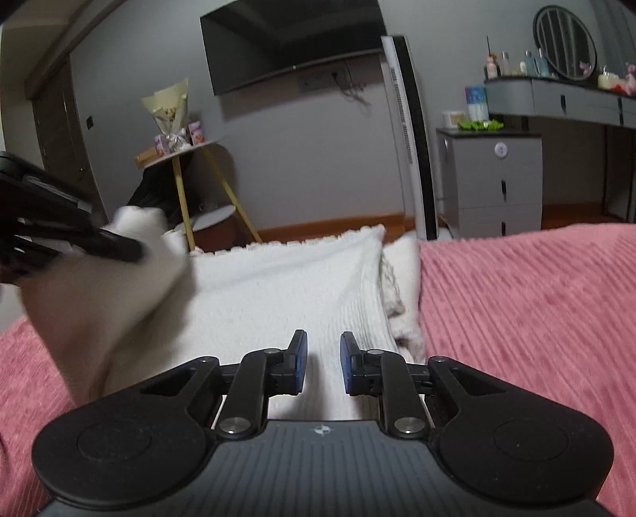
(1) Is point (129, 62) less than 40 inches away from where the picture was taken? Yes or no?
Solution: no
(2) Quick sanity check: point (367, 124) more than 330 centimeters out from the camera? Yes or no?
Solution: no
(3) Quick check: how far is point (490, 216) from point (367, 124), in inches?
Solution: I'd say 30.9 inches.
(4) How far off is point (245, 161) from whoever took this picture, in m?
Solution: Point (245, 161) sits about 1.633 meters away.
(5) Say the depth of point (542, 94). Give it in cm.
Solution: 75.0 centimeters.
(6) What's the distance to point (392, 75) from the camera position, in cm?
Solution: It's 102.9 centimeters away.
